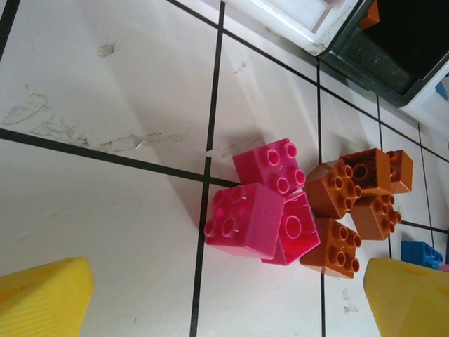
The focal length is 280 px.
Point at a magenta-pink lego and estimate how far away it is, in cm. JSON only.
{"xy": [270, 165], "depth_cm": 15.0}
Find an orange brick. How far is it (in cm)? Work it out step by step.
Location: (374, 217)
Endpoints: (369, 197), (385, 239)
Size in the image = √((385 - 369)² + (239 - 197)²) = 45 px
True size ≈ 3.4 cm
Depth = focal length × true size / size in the image = 280 × 3.4 / 45 = 21.2 cm
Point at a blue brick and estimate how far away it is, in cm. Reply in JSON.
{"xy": [418, 253], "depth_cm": 25.2}
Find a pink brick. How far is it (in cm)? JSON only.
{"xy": [298, 238], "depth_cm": 15.7}
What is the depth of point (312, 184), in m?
0.190
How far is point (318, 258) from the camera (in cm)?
17.3
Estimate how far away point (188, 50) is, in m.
0.160
